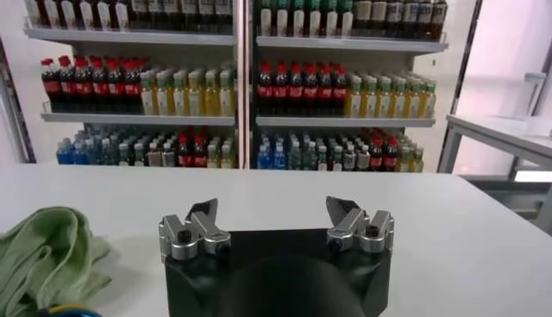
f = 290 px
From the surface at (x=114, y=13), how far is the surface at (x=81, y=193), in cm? Estimated: 111.2 cm.
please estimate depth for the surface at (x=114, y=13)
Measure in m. I'd estimate 1.233 m.
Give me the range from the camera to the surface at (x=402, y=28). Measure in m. Looks like 1.314 m.
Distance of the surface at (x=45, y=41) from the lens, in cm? Close to 143.9 cm.
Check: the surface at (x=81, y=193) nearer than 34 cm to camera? Nope
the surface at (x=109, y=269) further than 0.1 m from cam Yep
